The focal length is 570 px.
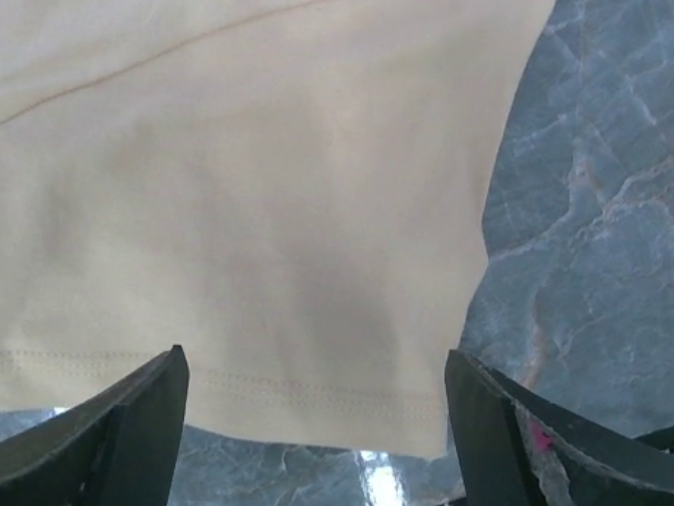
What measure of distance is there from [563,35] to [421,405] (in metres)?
0.156

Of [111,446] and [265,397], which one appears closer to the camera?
[111,446]

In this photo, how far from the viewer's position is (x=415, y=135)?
22.1 cm

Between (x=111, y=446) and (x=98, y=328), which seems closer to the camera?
(x=111, y=446)

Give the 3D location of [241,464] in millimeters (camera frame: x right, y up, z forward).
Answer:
(-35, -78, 207)

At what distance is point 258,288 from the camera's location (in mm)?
207

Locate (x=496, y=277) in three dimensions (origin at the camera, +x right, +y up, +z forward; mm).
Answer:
(62, -10, 225)

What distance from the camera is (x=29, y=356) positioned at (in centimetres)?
19.2

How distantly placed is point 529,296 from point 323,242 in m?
0.085

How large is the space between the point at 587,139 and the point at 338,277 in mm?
115

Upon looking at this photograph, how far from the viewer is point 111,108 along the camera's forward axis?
0.202 metres

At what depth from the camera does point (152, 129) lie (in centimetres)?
20.4

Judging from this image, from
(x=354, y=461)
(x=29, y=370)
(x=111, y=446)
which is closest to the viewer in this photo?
(x=111, y=446)

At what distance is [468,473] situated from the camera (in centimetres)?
12.7

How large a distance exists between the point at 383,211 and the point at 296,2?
0.084m

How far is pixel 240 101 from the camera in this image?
210mm

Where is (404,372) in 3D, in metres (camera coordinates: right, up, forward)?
(0.024, -0.042, 0.201)

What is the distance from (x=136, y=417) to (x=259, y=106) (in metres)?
0.136

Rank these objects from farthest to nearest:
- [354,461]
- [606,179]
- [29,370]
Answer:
[606,179] > [354,461] > [29,370]

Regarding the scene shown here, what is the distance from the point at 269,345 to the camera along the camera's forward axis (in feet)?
0.655

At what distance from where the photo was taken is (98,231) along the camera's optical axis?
0.650 ft

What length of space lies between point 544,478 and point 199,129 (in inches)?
6.55

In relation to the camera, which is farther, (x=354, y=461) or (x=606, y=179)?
(x=606, y=179)
